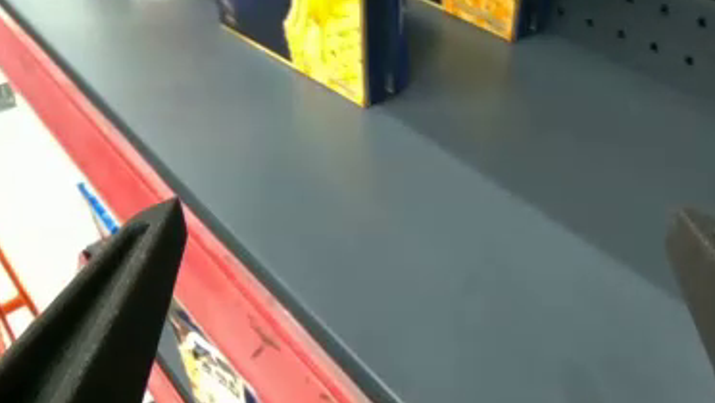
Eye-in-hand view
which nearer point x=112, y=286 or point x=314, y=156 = point x=112, y=286
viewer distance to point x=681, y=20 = 39.4 cm
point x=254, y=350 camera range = 30.1 cm
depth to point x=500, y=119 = 38.8 cm
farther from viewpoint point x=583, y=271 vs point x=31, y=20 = point x=31, y=20
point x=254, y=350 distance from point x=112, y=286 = 21.2 cm
